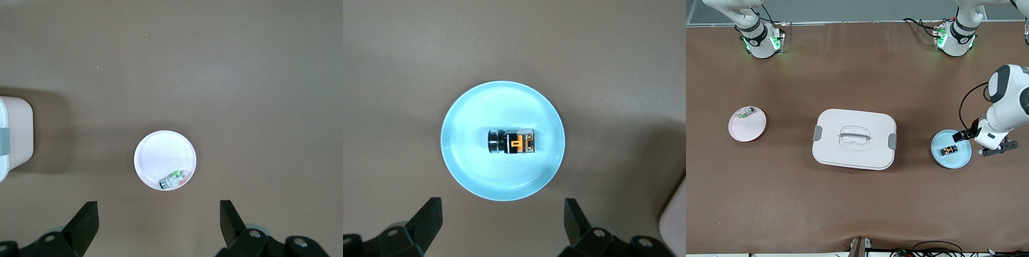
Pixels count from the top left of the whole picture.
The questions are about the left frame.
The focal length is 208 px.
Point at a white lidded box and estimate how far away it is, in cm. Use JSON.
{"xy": [13, 134], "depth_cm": 51.0}
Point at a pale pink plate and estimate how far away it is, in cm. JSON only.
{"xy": [155, 155], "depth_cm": 62.8}
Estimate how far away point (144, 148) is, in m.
0.62
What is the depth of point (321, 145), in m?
0.62
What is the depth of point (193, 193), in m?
0.65
